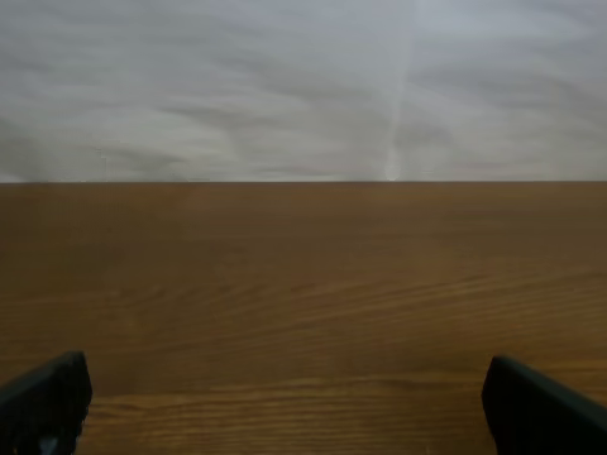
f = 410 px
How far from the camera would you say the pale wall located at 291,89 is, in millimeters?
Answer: 588
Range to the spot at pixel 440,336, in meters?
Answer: 0.372
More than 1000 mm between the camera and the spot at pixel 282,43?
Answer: nope
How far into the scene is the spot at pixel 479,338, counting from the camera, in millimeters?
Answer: 374
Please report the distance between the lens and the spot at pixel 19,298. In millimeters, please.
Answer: 371
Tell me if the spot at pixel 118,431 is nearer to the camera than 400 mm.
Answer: yep
